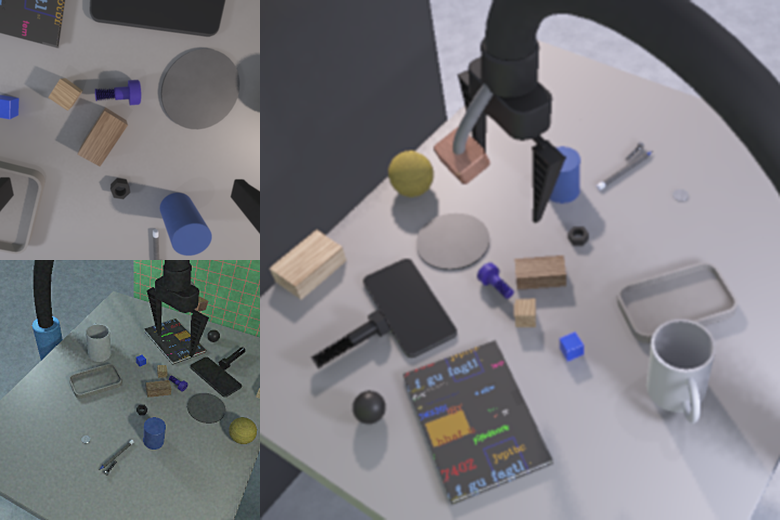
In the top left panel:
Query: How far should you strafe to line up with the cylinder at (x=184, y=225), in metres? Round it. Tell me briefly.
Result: 0.08m right to line up with the cylinder at (x=184, y=225).
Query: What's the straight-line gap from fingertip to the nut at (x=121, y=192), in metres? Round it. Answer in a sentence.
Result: It's 0.20m.
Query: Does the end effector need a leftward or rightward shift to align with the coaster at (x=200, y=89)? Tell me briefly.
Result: right
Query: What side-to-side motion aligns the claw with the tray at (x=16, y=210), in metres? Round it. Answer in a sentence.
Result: That's 0.16m left.
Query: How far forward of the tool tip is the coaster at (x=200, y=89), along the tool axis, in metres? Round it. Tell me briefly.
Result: Approximately 0.17m.
